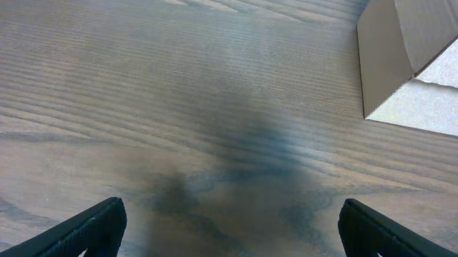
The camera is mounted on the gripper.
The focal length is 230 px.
lateral gap from the fingertips to the box at (408, 28) - 12.7 centimetres right.
the box at (408, 28) depth along approach from the fingertips - 10.9 centimetres.
